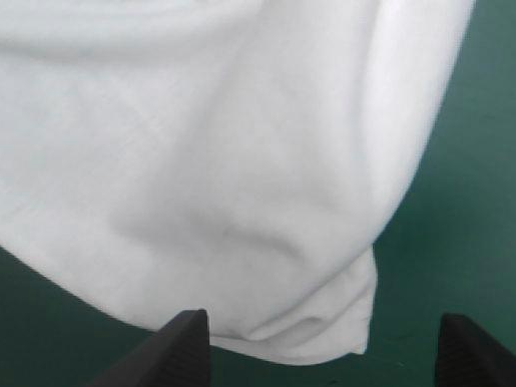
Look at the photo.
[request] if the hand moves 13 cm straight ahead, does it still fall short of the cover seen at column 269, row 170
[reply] no
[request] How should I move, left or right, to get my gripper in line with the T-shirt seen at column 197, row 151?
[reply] left
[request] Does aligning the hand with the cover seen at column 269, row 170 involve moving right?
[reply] no
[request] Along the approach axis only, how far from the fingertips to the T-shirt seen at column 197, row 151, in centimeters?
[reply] 6
